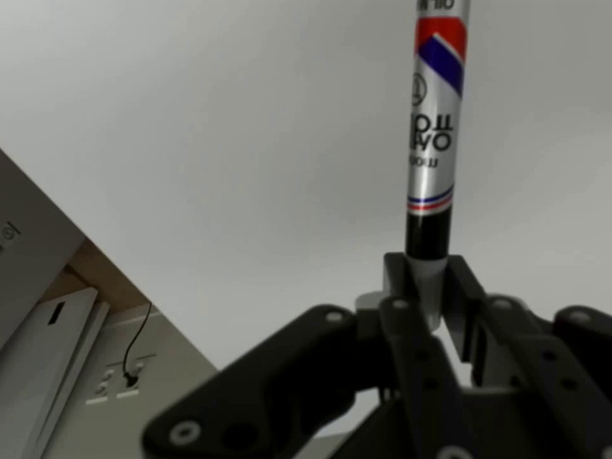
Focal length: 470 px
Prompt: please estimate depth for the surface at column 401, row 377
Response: 90 mm.

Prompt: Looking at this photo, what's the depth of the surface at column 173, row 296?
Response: 486 mm.

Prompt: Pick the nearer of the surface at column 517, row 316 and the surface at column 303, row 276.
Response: The surface at column 517, row 316.

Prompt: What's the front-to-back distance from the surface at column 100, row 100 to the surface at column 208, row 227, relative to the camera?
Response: 63 mm.

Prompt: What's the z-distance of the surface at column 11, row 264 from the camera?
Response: 1173 mm.

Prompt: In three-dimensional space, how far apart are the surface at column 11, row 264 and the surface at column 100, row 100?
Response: 997 mm.

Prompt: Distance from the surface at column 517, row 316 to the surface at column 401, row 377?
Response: 47 mm.

